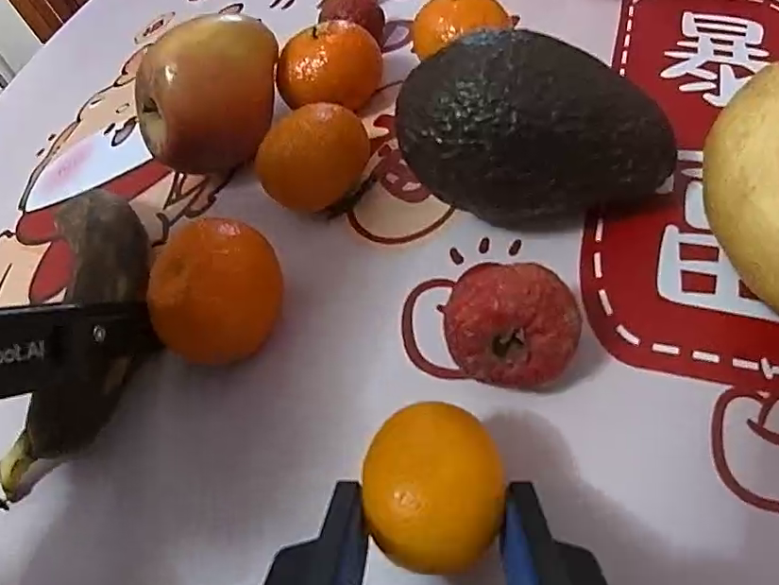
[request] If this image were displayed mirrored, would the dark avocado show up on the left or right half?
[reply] left
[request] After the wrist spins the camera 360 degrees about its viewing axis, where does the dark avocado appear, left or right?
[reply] right
